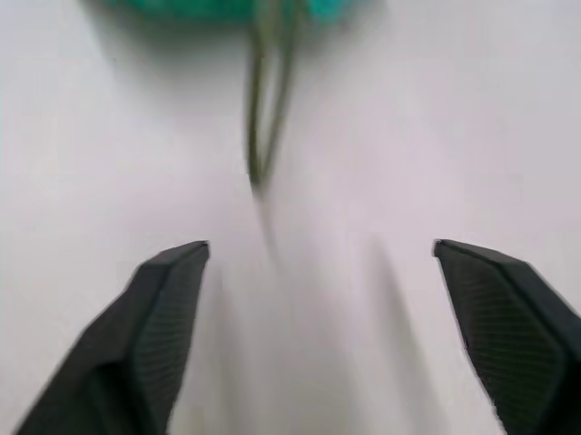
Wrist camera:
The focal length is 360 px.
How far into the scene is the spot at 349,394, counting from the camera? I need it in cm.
13.3
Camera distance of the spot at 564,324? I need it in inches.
2.4
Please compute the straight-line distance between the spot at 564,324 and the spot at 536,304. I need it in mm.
5
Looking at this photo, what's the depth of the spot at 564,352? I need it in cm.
5.8
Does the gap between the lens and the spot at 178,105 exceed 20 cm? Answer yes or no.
no
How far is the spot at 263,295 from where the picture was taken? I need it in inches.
5.1
